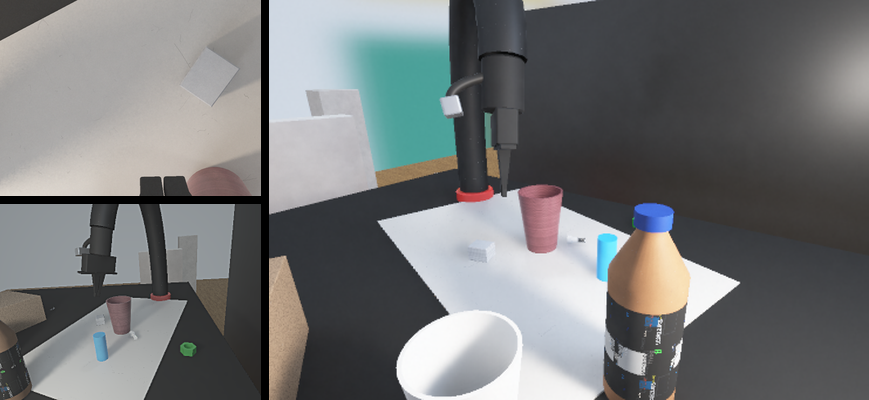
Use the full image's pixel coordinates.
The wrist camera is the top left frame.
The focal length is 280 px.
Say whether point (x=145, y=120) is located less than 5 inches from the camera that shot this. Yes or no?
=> no
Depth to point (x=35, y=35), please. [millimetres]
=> Somewhere near 247 millimetres.
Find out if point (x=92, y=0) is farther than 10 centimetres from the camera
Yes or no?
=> yes
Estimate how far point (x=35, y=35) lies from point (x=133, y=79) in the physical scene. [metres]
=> approx 0.094 metres
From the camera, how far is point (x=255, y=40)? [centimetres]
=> 20.7 centimetres, roughly.
